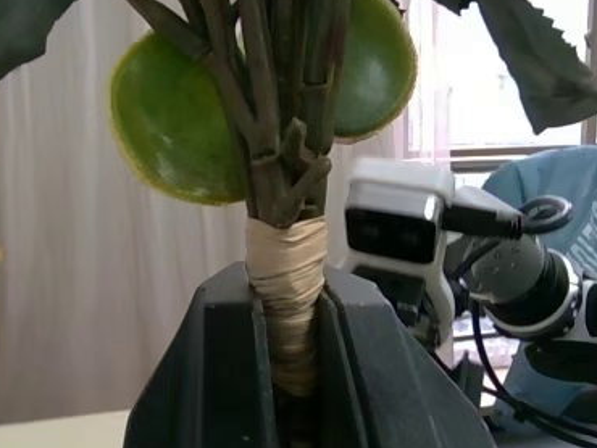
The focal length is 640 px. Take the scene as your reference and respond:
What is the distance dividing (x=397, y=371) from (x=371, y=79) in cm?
3.9

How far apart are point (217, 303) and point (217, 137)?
22mm

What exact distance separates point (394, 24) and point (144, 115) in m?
0.038

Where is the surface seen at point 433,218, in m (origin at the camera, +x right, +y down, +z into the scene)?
(0.056, -0.002, 0.277)

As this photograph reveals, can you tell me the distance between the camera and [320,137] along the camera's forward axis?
0.080m

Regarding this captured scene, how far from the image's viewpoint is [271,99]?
7.8cm

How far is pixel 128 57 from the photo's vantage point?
0.094 meters

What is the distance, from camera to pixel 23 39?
3.48 inches

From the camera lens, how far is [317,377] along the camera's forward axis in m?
0.082

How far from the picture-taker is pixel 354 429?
65 millimetres

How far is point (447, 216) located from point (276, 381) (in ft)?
0.727

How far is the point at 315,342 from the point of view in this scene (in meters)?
0.083

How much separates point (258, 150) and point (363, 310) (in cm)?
2.4

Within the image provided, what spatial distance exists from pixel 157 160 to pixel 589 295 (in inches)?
16.56

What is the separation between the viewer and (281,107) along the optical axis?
3.14 inches

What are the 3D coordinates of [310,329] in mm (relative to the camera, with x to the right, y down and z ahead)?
(1, 14, 83)

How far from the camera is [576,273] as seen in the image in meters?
0.455

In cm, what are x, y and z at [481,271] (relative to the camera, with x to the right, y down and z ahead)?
(11.2, 3.0, 40.9)
